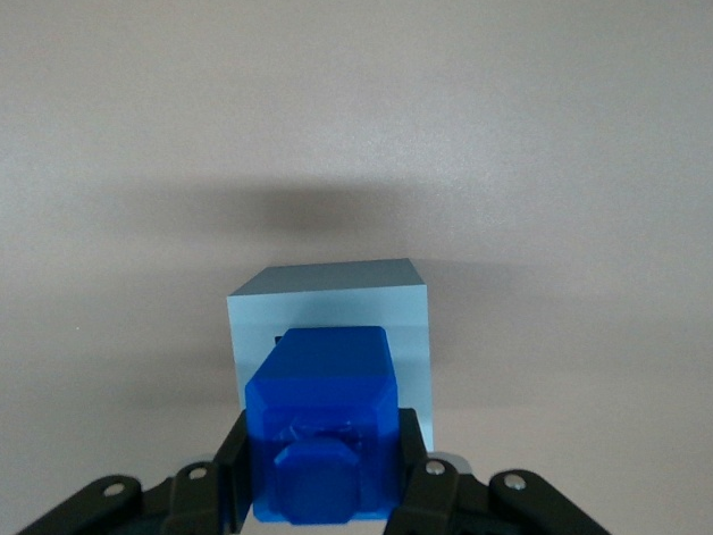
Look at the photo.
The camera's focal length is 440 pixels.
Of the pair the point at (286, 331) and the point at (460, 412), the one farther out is the point at (460, 412).
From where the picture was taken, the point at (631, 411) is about 28.7 cm away.
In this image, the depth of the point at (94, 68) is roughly 25.8 cm.
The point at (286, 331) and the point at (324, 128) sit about 12.8 cm from each other.
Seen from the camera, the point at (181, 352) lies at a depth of 28.5 cm.
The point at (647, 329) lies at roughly 27.9 cm from the camera.
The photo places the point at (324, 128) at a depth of 26.2 cm.
